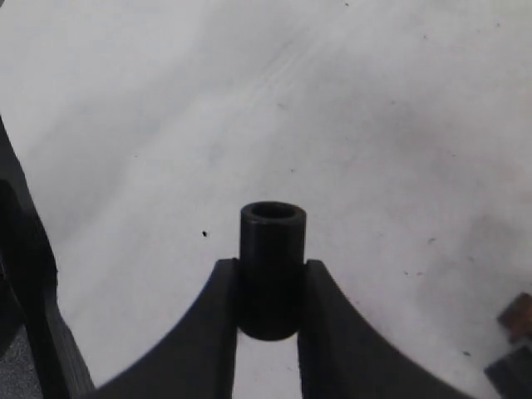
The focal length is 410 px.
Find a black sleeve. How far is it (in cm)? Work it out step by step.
Position in the image: (273, 250)
Edges: (267, 340), (274, 201)
Span in the image = sqrt((274 - 267)^2 + (340 - 201)^2) = 139 px
Actual span ≈ 3.9 cm
Depth = focal length * actual span / span in the image = 410 * 3.9 / 139 = 11.5 cm
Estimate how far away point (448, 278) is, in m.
0.173
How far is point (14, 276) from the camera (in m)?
0.319
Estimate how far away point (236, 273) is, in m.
0.113
